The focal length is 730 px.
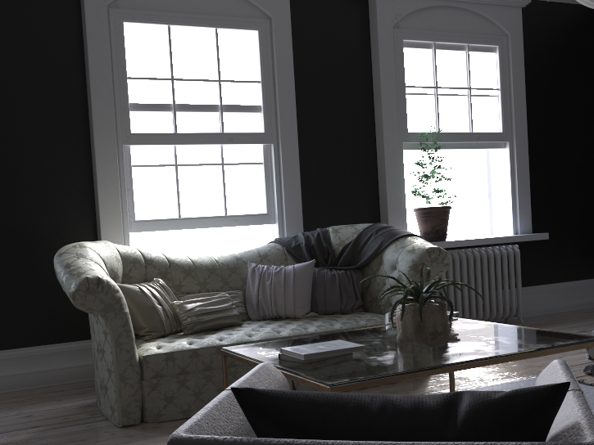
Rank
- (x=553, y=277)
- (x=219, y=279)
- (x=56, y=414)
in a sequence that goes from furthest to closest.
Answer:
(x=553, y=277) > (x=219, y=279) > (x=56, y=414)

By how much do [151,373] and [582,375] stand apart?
2931 mm

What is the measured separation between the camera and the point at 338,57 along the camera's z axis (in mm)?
7023

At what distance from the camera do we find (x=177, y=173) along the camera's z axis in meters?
6.20

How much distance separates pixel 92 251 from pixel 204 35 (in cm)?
237

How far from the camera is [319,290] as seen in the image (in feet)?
18.5

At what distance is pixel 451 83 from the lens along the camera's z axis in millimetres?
7537

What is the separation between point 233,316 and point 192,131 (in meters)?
1.83

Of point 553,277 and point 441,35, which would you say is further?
point 553,277

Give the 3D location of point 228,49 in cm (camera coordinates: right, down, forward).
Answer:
(-60, -151, 640)

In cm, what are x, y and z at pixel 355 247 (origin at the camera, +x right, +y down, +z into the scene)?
(47, 20, 588)

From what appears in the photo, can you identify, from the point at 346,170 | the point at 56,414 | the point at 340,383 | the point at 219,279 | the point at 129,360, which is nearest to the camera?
the point at 340,383

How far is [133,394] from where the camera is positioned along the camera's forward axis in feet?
14.2

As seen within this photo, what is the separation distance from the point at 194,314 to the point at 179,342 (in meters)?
0.36

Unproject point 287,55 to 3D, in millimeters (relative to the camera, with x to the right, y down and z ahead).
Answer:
(-91, -1502, 6608)

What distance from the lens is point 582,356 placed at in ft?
18.8

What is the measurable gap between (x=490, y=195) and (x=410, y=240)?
2.96 m

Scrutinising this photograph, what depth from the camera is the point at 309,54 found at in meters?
6.87

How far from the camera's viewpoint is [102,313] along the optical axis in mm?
4265

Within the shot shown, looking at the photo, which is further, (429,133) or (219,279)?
(429,133)

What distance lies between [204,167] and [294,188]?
2.79 ft

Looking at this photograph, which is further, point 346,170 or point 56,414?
point 346,170

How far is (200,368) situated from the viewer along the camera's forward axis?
4.55m
